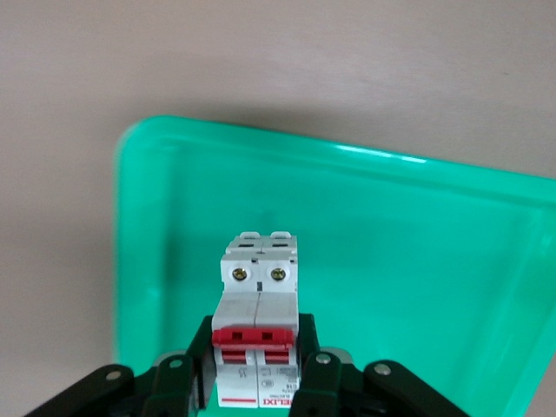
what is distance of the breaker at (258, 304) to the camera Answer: Around 14.9 cm
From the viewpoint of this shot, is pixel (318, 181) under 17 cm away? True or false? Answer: False
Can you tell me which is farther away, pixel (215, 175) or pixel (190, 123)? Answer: Pixel (215, 175)
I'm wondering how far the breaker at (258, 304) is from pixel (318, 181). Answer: Around 12.8 cm
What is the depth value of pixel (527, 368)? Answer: Around 25.8 cm
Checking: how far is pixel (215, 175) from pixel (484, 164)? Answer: Around 19.9 cm
